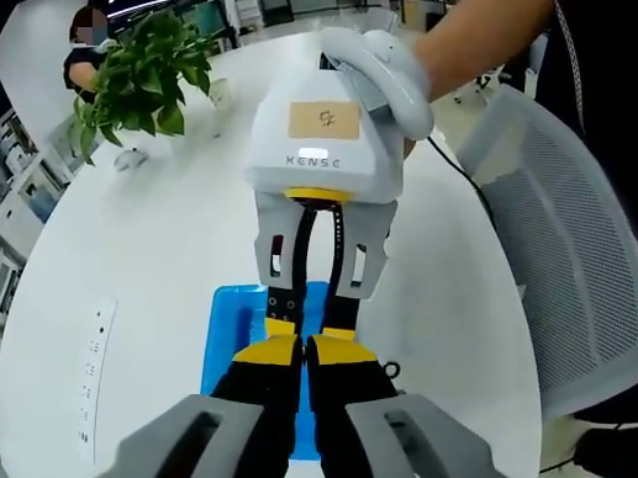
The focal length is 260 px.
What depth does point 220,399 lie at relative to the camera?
0.06 meters

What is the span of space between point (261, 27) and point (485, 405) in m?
6.27

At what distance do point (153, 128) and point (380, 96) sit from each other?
1.670ft

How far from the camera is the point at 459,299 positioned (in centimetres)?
26.2

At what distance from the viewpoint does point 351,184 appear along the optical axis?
0.305ft

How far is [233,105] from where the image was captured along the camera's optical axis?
0.65 metres

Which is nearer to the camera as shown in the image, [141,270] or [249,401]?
[249,401]

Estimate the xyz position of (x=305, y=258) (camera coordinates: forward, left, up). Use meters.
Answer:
(0.171, 0.009, -0.013)

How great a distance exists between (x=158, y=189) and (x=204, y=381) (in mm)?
432

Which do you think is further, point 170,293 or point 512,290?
point 170,293

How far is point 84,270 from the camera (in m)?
0.37

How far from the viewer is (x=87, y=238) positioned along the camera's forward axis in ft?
1.40

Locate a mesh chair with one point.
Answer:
(568, 255)

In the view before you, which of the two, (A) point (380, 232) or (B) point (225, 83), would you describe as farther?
(B) point (225, 83)

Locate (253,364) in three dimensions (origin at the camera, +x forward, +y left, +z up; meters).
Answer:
(0.082, 0.022, -0.044)

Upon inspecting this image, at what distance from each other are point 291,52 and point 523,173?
1.06 meters

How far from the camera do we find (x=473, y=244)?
0.977ft

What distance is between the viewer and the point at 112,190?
515 mm
